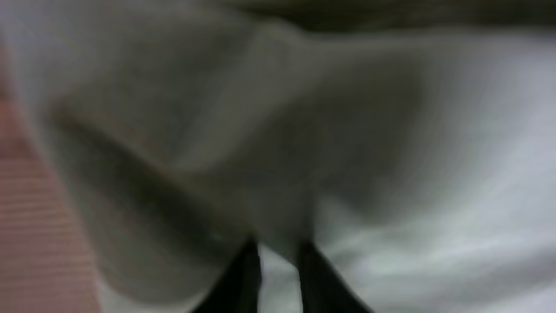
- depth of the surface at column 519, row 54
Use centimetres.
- 9cm.
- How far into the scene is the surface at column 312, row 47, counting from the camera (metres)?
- 0.09m.
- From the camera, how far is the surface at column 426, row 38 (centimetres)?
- 9cm.
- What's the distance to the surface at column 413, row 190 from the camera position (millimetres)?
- 108mm.
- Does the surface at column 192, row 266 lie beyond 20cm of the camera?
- No.
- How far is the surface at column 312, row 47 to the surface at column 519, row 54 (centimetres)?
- 7cm.
